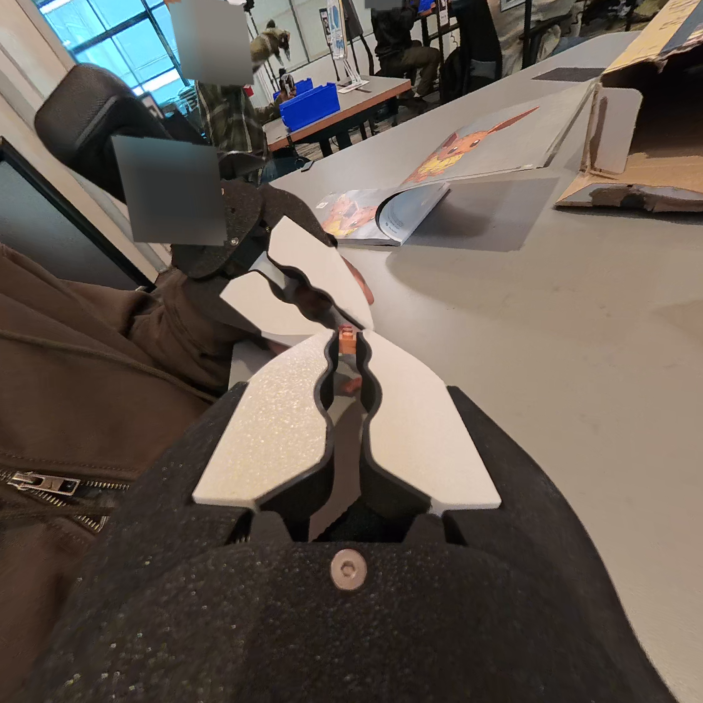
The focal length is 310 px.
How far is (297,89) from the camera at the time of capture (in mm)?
2114

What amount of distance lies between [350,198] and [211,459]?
45.2cm

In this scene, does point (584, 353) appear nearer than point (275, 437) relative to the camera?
No

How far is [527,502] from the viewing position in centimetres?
6.5

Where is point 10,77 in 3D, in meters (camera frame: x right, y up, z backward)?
(-2.291, 1.836, -2.071)

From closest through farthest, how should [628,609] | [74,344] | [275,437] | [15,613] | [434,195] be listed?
[275,437]
[628,609]
[15,613]
[74,344]
[434,195]

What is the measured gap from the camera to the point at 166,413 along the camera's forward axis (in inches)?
10.00

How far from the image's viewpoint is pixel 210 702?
0.122 ft

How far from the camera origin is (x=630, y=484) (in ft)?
0.446

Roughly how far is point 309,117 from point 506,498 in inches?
76.49

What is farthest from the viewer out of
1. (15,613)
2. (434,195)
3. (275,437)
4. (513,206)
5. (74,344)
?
(434,195)

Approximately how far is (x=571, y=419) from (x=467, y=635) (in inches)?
6.05

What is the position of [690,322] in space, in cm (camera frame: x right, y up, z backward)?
(19.0, 1.6, -17.7)

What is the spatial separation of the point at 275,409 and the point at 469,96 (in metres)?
0.787

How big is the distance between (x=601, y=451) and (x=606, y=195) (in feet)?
0.708

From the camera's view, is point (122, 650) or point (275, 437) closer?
point (122, 650)

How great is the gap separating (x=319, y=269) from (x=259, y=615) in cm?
15.9

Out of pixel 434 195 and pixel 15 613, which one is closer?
pixel 15 613

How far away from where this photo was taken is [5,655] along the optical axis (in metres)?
0.156

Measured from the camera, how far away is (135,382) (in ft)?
0.853

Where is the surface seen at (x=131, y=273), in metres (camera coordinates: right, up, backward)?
(-0.472, 0.166, -0.660)

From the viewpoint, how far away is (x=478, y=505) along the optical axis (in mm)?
64

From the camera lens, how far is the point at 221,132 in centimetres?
160.3
